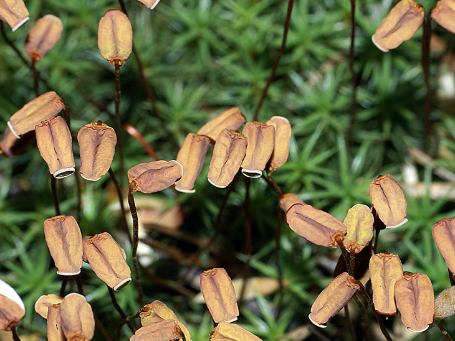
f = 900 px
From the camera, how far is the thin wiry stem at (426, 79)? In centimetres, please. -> 8.6 centimetres
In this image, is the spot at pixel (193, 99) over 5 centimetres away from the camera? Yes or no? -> Yes
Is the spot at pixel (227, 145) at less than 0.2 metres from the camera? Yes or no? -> Yes
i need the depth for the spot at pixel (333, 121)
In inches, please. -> 3.9 inches
